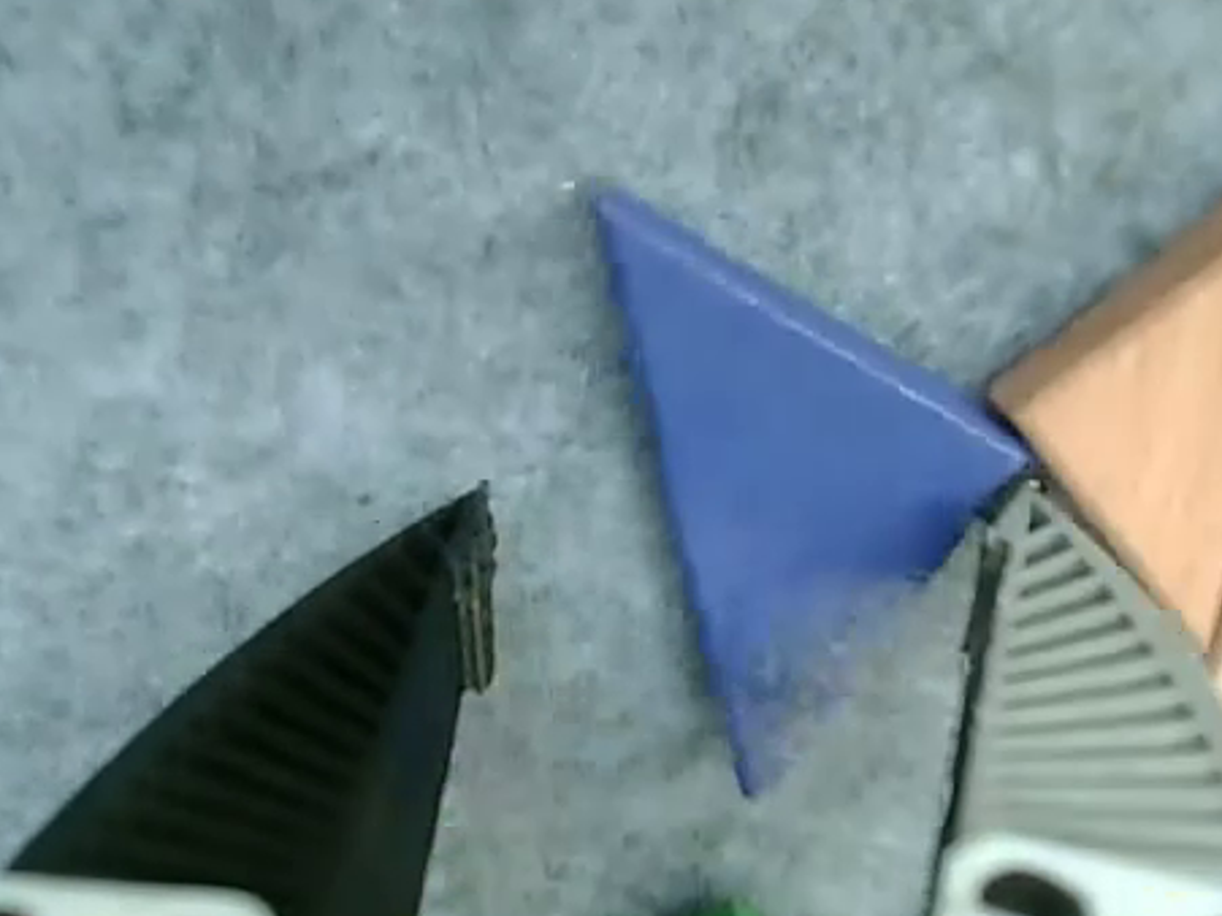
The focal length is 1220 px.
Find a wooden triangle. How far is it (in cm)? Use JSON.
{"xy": [1144, 402], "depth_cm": 11.3}
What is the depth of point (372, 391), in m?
0.122
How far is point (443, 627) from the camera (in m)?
0.113
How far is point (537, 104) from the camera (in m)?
0.114
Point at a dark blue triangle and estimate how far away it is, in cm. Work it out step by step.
Pixel: (827, 464)
Endpoints: (665, 494), (988, 412)
Span in the image = √((988 - 665)² + (494 - 412)²) = 333 px
True span ≈ 3.2 cm
Distance = focal length × true span / span in the image = 1220 × 3.2 / 333 = 11.7 cm
